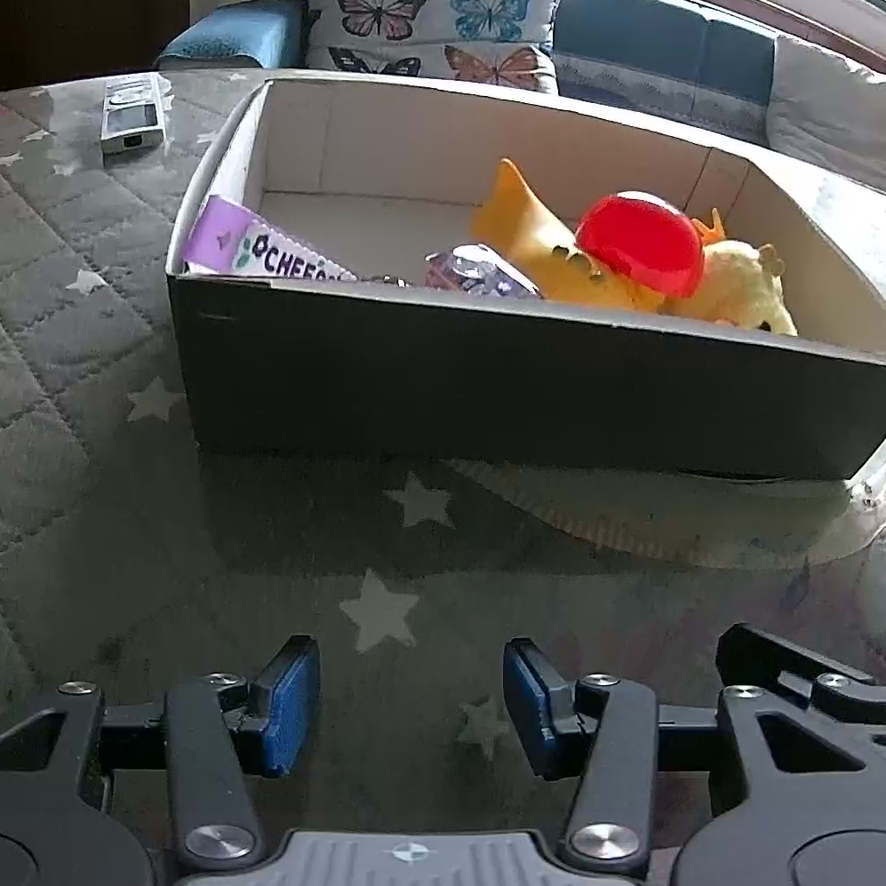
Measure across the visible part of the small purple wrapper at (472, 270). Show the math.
Real span ≈ 3.3 cm
Edge pixels: (427, 267), (520, 274)
Span in pixels = √((520 − 427)² + (274 − 267)²) = 93 px
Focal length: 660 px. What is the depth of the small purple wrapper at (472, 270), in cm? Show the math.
Depth = focal length × real span / span in pixels = 660 × 3.3 / 93 = 23.4 cm
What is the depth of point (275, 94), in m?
0.276
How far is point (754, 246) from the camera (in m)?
0.316
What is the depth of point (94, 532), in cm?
19.3
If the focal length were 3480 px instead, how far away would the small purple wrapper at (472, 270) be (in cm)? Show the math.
Depth = focal length × real span / span in pixels = 3480 × 3.3 / 93 = 123.5 cm
